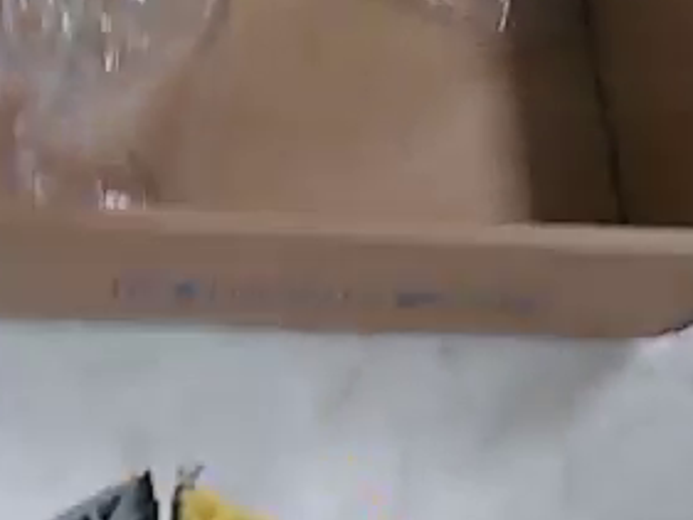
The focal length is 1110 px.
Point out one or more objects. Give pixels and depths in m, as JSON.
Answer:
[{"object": "brown cardboard box", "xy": [353, 274], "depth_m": 0.207}]

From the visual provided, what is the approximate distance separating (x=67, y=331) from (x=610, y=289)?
10.9 cm

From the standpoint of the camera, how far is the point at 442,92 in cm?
27.0

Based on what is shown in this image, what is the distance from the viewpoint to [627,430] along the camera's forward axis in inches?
10.10

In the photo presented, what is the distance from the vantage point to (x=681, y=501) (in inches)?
9.98

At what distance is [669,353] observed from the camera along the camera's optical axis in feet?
0.878

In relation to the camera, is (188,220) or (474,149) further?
(474,149)

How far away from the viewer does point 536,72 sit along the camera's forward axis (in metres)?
0.278

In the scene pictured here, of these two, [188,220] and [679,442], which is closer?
[188,220]

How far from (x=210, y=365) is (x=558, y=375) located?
0.080 meters

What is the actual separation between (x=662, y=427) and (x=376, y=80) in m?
0.103

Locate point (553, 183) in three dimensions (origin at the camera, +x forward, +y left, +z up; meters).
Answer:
(0.269, -0.049, 0.018)

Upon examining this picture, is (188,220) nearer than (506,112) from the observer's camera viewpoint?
Yes

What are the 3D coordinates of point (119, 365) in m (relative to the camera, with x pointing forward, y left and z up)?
(0.223, 0.046, -0.022)

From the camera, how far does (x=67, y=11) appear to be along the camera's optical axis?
0.520 feet

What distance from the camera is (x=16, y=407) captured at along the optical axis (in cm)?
21.4

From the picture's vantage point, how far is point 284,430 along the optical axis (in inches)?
8.94

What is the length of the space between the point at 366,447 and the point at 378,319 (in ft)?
0.087
